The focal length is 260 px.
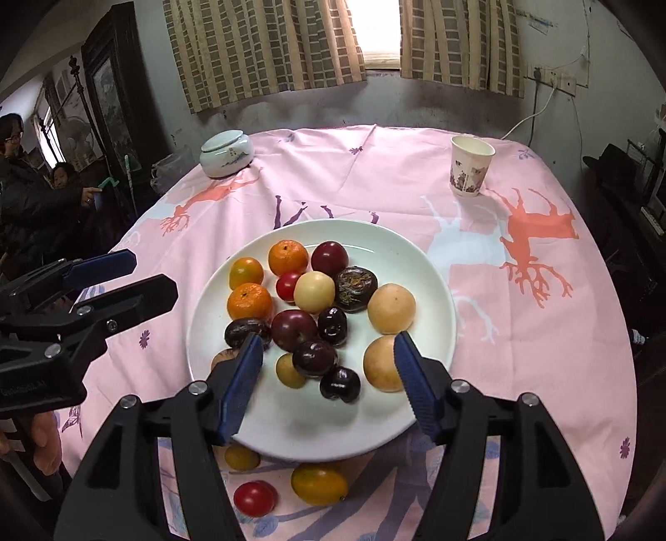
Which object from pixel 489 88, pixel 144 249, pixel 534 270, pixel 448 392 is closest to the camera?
pixel 448 392

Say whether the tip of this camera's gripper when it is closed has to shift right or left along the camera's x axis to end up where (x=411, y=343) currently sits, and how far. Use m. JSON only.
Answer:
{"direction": "right", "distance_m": 0.034}

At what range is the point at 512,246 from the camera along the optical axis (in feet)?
0.861

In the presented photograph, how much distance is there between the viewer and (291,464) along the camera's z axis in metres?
0.165

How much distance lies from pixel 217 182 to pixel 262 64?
2.275ft

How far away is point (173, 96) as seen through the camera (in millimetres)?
1028

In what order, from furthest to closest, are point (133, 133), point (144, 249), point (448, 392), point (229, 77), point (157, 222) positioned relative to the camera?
1. point (133, 133)
2. point (229, 77)
3. point (157, 222)
4. point (144, 249)
5. point (448, 392)

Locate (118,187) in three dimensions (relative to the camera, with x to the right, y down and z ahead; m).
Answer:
(-1.495, -0.600, 1.276)

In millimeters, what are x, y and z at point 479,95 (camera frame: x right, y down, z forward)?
(590, -698, 697)

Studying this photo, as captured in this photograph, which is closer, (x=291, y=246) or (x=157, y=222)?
(x=291, y=246)

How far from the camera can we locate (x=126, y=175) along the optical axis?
1.248 m

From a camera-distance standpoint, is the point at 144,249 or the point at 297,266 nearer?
the point at 297,266

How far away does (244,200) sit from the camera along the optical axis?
43.3cm

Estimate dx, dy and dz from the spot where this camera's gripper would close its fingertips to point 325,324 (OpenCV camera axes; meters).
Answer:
(-0.005, 0.008, 0.084)

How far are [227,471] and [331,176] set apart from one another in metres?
0.460

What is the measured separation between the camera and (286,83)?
82.8 centimetres

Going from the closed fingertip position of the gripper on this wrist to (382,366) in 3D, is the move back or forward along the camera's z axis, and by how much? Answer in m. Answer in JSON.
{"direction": "forward", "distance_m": 0.050}

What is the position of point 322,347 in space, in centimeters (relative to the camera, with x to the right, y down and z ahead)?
(-0.6, 5.7, 18.8)

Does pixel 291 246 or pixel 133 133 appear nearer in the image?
pixel 291 246

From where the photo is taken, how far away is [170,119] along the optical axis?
115.9 cm

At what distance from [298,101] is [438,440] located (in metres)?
1.245

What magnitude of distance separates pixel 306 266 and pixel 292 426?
164 millimetres

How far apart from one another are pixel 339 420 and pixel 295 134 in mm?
656

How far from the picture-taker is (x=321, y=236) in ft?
0.994

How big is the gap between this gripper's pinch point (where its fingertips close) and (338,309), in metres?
0.089

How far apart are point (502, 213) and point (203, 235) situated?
467 mm

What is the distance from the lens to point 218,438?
0.059m
